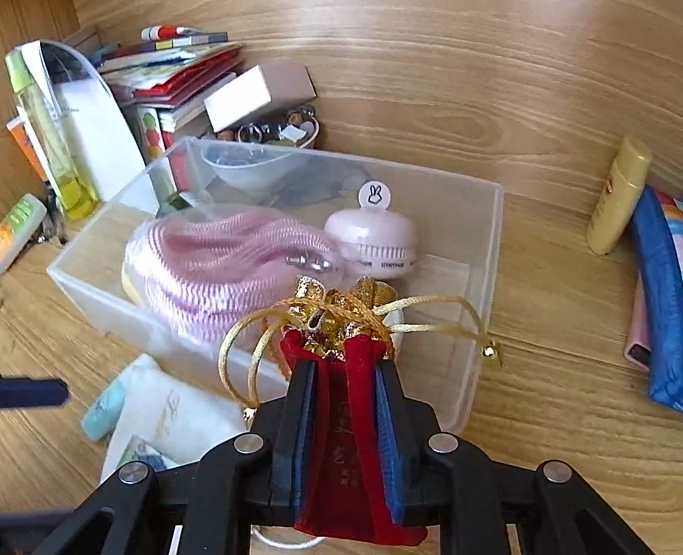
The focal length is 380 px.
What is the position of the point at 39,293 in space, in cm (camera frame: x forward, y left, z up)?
(27.9, 29.6, -1.6)

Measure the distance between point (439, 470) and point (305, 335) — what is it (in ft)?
0.21

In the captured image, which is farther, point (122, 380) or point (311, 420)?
point (122, 380)

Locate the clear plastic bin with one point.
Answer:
[474, 362]

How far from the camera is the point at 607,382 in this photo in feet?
0.63

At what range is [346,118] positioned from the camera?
0.33 meters

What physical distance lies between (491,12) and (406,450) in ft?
0.94

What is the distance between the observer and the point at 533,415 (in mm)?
187

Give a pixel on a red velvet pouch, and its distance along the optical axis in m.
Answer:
[346, 459], 0.092 m

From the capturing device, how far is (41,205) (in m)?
0.33

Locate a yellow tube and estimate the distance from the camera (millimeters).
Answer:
(620,197), 217 millimeters

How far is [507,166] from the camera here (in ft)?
0.97

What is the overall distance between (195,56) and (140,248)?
0.663 feet

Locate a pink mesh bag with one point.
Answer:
(219,258)

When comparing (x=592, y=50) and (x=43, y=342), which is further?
(x=43, y=342)

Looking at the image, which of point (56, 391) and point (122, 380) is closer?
point (56, 391)

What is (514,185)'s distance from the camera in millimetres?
306

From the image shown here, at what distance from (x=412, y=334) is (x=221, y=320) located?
0.13 meters

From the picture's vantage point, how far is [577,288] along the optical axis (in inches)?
9.56

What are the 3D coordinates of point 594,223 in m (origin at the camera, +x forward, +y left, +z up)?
(0.257, -0.209, 0.045)

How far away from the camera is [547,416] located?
0.607 ft

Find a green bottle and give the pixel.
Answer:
(48, 137)
